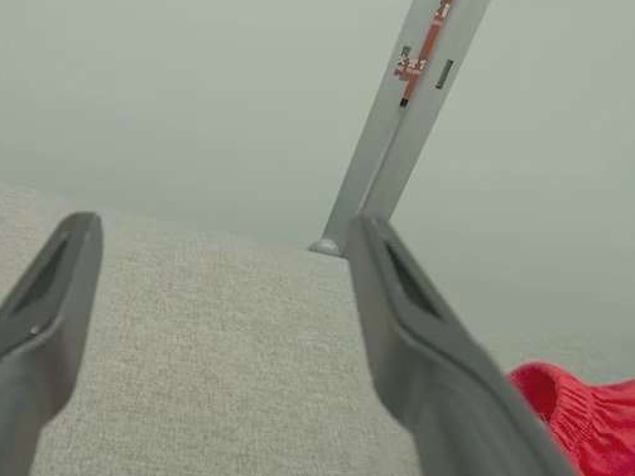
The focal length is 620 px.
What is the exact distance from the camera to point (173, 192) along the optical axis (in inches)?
30.31

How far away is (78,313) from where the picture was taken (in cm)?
8.7

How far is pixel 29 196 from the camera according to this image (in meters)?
0.43

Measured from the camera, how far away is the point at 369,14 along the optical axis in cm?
70.0

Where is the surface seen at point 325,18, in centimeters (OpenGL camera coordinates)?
(0.9, 24.9, -69.3)

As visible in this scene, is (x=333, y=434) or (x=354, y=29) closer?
(x=333, y=434)

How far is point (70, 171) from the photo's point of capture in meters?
0.73

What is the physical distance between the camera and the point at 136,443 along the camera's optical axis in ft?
0.87

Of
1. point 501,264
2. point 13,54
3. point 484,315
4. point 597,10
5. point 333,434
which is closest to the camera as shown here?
point 333,434

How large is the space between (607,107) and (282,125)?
387 mm

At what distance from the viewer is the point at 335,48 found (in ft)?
2.34

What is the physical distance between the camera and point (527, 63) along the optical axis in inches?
29.78

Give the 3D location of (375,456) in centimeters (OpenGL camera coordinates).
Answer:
(2.7, -10.5, -31.4)

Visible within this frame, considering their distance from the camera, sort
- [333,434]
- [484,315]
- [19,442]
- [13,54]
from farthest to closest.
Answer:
1. [13,54]
2. [484,315]
3. [333,434]
4. [19,442]

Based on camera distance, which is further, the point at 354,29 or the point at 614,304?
the point at 614,304

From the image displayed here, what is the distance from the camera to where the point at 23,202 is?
0.42 metres

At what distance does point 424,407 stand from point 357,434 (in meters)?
0.25

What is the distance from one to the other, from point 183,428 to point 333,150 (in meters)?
0.54

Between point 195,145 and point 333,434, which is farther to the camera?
point 195,145

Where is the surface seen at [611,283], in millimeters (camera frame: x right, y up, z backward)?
(394, -59, -929)

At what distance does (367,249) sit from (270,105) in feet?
2.15

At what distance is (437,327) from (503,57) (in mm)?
725

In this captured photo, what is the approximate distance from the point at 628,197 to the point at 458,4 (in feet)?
1.14
